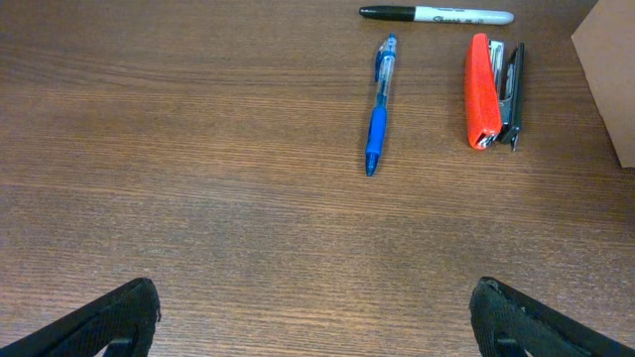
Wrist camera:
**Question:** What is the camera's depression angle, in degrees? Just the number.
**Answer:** 62

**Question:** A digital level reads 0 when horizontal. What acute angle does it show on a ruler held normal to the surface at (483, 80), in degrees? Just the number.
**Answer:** 80

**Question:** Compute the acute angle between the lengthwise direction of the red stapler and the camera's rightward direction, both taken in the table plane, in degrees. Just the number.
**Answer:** 74

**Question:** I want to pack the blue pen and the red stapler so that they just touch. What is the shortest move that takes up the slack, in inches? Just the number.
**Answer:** 2.1

